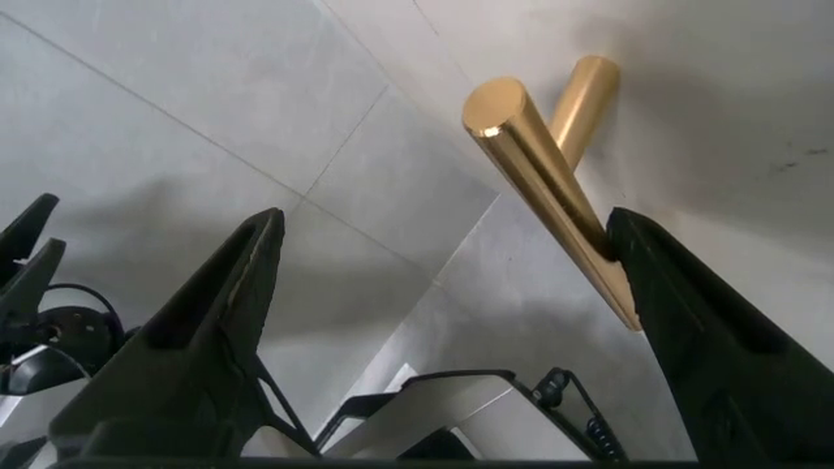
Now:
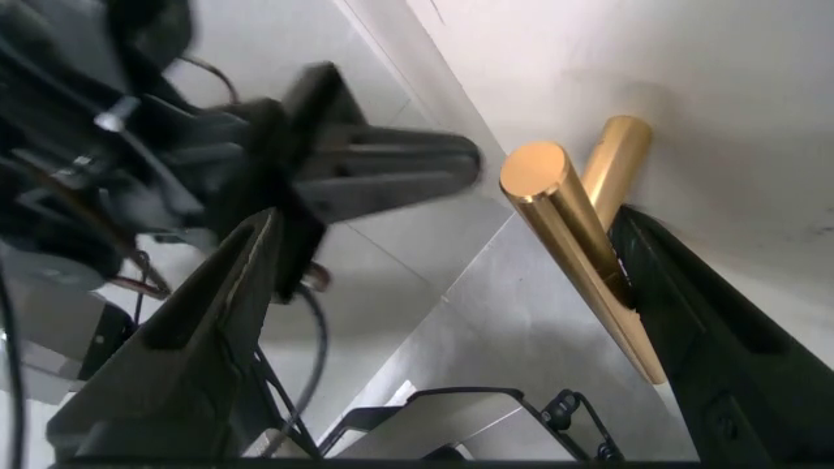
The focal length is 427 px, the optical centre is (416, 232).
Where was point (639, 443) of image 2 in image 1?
[627, 416]
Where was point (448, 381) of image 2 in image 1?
[443, 363]
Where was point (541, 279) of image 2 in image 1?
[530, 258]
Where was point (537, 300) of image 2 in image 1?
[527, 279]
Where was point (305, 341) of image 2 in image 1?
[300, 334]
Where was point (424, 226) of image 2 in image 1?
[410, 212]
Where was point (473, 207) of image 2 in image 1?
[459, 190]
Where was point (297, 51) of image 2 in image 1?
[268, 44]
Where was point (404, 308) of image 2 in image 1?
[396, 294]
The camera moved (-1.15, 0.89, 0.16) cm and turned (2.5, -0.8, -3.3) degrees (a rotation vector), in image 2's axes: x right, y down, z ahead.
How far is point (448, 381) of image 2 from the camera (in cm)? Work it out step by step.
In image 1: (443, 363)
Lens distortion: small
Without the rotation = (443, 363) rotated by (-2.5, 0.8, 3.3) degrees = (441, 385)
Shift in x = 441 - 448 = -7 px, too small to triangulate
Depth by eye ≈ 79.5 cm
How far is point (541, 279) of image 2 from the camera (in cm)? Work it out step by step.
In image 1: (530, 258)
Lens distortion: small
Without the rotation = (530, 258) rotated by (-2.5, 0.8, 3.3) degrees = (535, 284)
Shift in x = 535 - 541 = -6 px, too small to triangulate
Depth by eye ≈ 77.0 cm
